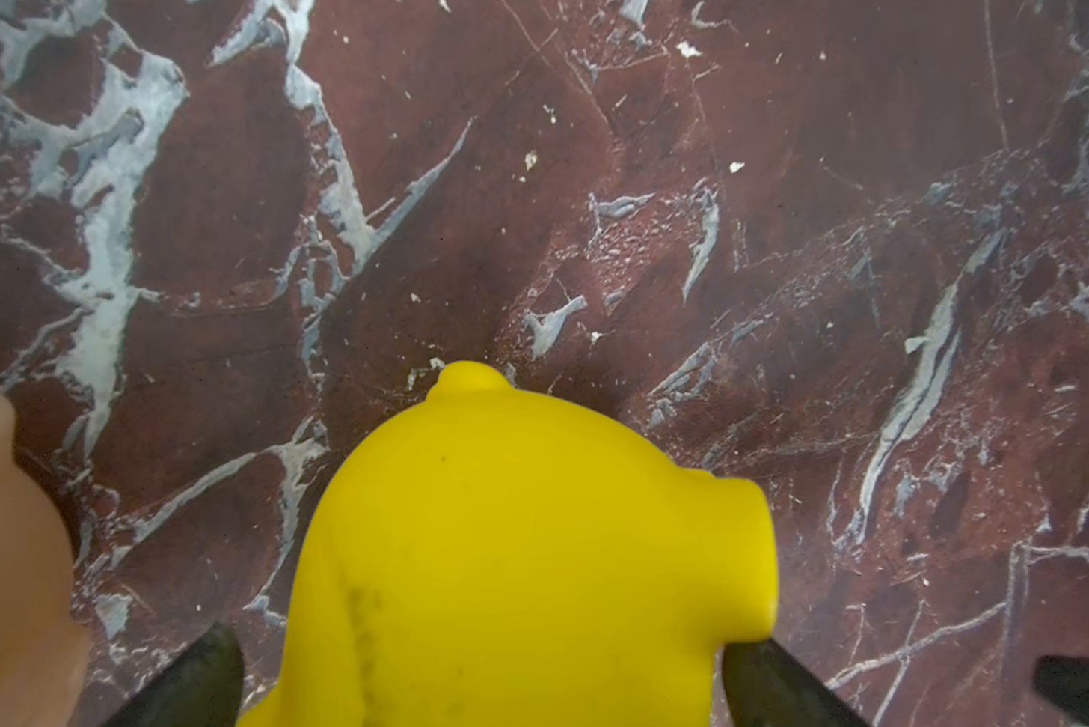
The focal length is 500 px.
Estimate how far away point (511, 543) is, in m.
0.088
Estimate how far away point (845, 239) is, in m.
0.189
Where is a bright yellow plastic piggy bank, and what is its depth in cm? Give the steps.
Pixel: (534, 576)
Edge pixels: (298, 568), (709, 706)
Apparent size = √((709 - 298)² + (706 - 568)²) = 434 px
Real size ≈ 7.8 cm
Distance = focal length · real size / apparent size = 500 · 7.8 / 434 = 9.0 cm
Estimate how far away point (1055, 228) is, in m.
0.204
